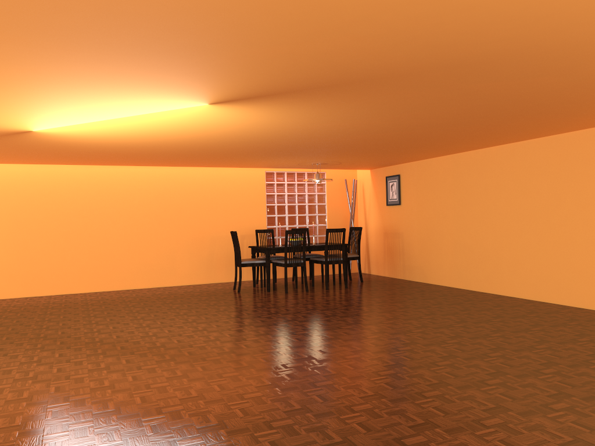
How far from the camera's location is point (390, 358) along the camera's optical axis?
3375 mm

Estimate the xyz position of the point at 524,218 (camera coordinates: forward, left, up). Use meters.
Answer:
(5.57, -2.46, 0.05)

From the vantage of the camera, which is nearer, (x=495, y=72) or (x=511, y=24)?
(x=511, y=24)

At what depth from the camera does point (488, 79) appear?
300 cm

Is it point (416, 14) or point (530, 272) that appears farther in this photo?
point (530, 272)

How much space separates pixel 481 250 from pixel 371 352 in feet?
10.5

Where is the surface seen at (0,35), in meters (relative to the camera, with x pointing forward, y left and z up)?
(2.12, 1.22, 0.77)

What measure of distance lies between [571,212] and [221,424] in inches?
165

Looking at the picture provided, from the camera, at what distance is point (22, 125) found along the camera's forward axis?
158 inches

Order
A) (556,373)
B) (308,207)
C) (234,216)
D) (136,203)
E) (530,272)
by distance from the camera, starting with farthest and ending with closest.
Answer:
(308,207) > (234,216) > (136,203) > (530,272) > (556,373)

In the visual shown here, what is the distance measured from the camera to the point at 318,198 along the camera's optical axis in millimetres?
8546

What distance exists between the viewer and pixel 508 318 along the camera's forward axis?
15.0 feet

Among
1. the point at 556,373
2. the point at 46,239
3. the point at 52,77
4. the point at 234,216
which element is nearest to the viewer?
the point at 52,77

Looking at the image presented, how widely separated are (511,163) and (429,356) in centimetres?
318

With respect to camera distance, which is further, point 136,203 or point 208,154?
point 136,203

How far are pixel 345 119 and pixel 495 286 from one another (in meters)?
3.12

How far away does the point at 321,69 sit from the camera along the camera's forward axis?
2.71 metres

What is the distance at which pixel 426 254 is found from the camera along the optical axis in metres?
7.15

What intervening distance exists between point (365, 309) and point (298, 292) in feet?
4.92

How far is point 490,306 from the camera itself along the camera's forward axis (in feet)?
17.0

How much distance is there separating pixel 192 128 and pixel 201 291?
3163 millimetres

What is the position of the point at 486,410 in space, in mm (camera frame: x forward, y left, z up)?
(2436, -894, -886)

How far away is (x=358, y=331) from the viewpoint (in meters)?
4.19
